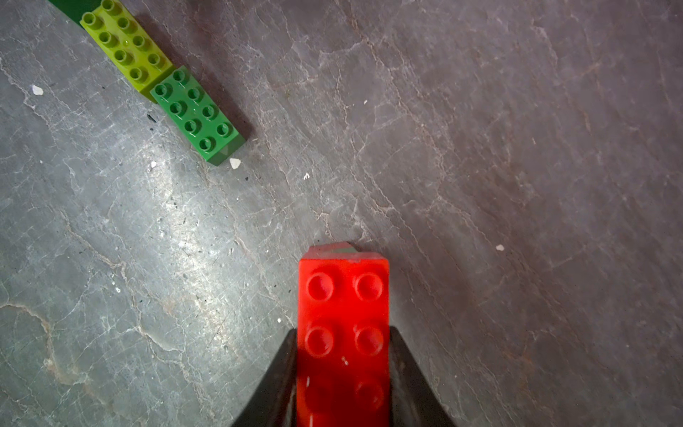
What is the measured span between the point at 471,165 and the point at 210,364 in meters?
0.271

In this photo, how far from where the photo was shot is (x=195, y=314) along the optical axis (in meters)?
0.191

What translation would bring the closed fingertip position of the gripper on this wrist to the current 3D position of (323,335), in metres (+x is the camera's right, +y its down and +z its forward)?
(-0.006, -0.011, -0.015)

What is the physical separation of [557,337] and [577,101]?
20.7 cm

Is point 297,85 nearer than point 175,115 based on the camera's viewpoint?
No

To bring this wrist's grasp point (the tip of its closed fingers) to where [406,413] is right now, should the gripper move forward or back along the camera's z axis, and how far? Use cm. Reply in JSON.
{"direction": "back", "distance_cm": 3.3}

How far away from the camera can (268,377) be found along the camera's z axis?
6.9 centimetres

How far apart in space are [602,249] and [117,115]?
44.0 centimetres

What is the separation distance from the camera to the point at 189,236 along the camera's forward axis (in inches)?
7.61

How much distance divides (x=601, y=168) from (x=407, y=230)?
199 mm

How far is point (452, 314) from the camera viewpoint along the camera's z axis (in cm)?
21.0

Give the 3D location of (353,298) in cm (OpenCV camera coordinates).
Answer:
(0.5, 2.8, 8.2)

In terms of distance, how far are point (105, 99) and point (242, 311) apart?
0.194 metres

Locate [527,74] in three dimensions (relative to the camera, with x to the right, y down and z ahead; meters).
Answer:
(0.179, -0.117, 0.225)

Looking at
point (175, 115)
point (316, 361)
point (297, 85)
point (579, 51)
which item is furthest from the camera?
point (579, 51)

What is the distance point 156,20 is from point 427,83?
0.235 meters

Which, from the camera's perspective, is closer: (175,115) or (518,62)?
(175,115)

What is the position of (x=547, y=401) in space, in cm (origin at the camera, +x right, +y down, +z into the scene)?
(18.8, 16.1, 21.4)

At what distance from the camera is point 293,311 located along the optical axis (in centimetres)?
19.8

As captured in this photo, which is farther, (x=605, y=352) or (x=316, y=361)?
(x=605, y=352)

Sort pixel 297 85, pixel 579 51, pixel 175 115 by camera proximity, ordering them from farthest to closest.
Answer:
pixel 579 51 > pixel 297 85 > pixel 175 115

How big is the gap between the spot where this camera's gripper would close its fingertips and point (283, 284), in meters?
0.113

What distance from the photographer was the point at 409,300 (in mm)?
207

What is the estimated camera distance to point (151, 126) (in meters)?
0.194

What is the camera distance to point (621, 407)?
220 millimetres

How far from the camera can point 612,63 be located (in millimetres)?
233

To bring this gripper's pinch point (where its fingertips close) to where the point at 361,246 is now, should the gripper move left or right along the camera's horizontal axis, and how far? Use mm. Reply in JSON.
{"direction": "right", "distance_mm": 19}
